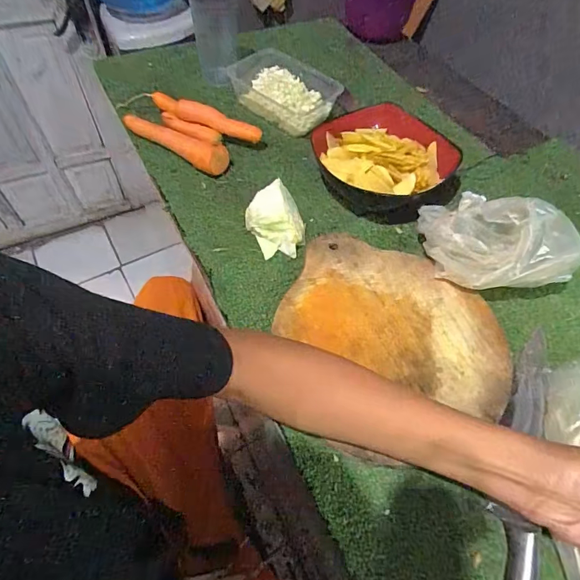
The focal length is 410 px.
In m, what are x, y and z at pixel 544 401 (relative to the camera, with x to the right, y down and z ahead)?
(0.234, 0.103, 0.380)

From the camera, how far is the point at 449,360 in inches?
16.27

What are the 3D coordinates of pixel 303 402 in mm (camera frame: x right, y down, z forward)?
(11, 93, 339)

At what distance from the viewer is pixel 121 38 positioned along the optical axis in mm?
1288

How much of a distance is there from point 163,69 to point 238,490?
0.705 m

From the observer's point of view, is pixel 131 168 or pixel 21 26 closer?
pixel 21 26

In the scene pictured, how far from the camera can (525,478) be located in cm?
29.1

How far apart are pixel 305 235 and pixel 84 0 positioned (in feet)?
3.999

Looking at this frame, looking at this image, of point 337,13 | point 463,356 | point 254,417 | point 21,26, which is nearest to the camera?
point 463,356

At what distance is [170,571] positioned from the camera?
47.2 cm

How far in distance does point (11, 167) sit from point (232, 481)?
5.050 feet

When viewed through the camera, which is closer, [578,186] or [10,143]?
[578,186]

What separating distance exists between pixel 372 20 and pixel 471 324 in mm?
683

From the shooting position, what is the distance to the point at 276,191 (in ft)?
1.639

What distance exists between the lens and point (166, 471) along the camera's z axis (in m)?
0.521

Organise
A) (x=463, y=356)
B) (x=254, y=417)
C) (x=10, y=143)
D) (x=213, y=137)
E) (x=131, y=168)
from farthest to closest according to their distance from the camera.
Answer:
(x=131, y=168) > (x=10, y=143) > (x=213, y=137) > (x=254, y=417) > (x=463, y=356)

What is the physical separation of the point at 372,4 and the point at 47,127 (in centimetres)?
119.5

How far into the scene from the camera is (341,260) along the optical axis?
1.592 feet

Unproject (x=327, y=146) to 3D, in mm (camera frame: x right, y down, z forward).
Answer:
(51, -195, 562)

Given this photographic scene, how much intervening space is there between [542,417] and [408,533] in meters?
0.162

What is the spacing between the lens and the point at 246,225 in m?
0.528

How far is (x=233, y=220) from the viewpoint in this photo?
0.543m
